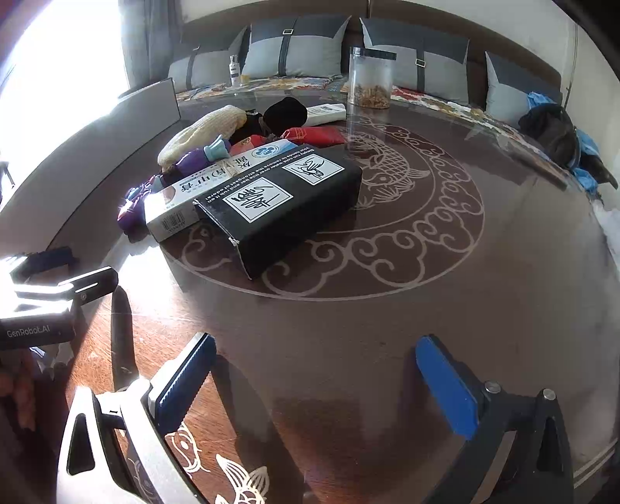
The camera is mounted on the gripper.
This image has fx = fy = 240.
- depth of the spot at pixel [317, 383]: 103mm
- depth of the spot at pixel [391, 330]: 119mm
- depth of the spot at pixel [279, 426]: 90mm
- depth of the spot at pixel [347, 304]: 128mm
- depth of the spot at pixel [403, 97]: 698mm
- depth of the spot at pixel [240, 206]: 126mm
